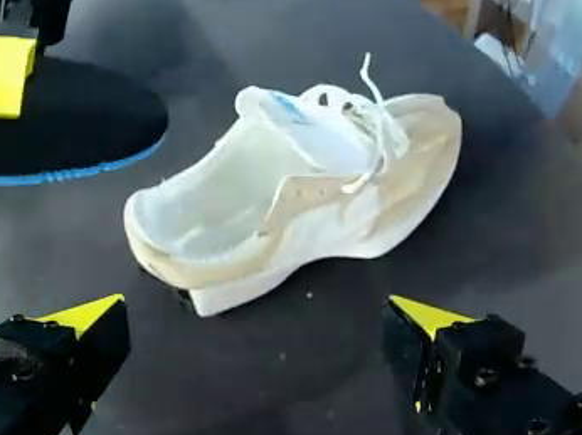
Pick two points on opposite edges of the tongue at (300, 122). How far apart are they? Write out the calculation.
True size ≈ 9.0 cm
Edge pixels: (246, 87), (368, 168)
Size in pixels = √((368 - 246)² + (168 - 87)²) = 146 px
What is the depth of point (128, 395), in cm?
25.4
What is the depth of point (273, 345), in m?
0.261
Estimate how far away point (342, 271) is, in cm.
28.3
